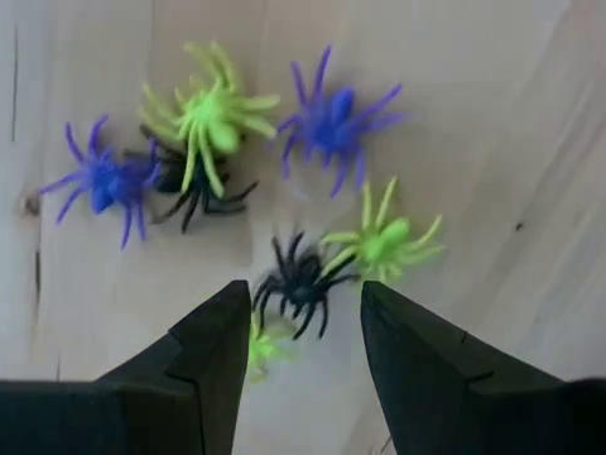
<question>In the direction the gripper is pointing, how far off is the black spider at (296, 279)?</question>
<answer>That'd be 0.011 metres.</answer>
